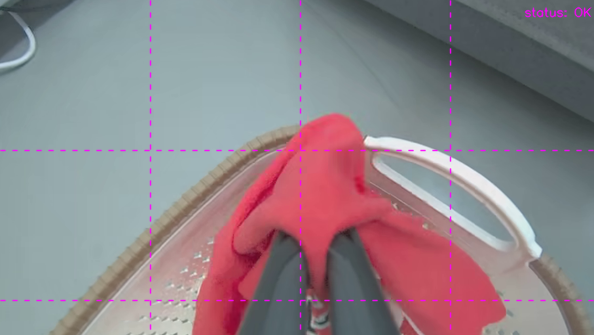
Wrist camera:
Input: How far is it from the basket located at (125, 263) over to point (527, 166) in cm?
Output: It's about 39.2 centimetres.
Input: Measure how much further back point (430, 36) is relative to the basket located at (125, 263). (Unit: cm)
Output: 23.0 centimetres farther.
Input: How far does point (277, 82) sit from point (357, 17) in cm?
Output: They're about 15.4 centimetres apart.
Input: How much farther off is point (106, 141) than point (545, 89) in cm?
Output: Estimated 9.4 centimetres.
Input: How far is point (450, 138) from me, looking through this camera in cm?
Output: I'd estimate 36.0 centimetres.
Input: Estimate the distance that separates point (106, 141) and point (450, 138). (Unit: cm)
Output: They're about 40.0 centimetres apart.
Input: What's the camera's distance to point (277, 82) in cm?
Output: I'd say 40.6 centimetres.
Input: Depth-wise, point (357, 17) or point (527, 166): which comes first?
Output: Point (527, 166), I think.
